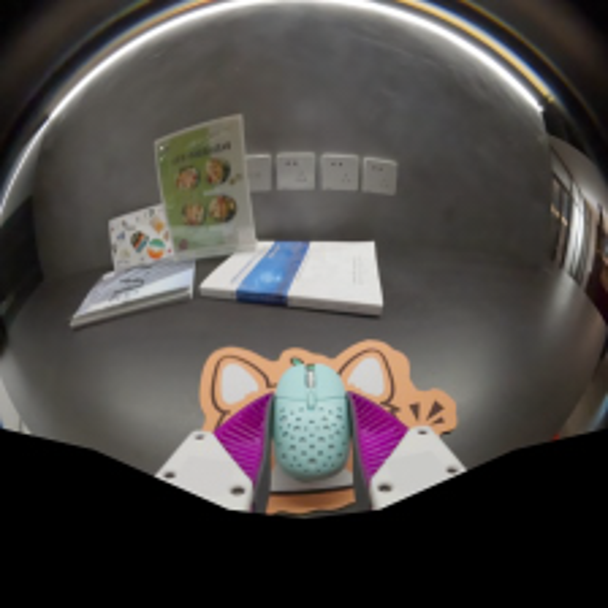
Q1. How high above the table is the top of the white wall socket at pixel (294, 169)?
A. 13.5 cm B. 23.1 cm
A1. B. 23.1 cm

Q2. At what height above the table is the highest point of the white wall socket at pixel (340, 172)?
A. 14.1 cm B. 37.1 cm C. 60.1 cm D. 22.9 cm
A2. D. 22.9 cm

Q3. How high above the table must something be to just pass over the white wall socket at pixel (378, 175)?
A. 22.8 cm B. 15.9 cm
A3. A. 22.8 cm

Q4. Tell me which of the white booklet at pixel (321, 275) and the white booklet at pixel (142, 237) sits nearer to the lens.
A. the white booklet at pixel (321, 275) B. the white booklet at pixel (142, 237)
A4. A. the white booklet at pixel (321, 275)

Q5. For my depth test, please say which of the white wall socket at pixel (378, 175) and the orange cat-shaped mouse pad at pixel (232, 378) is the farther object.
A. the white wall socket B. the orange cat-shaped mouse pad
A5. A. the white wall socket

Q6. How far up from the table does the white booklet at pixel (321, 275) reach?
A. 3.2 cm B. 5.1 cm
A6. A. 3.2 cm

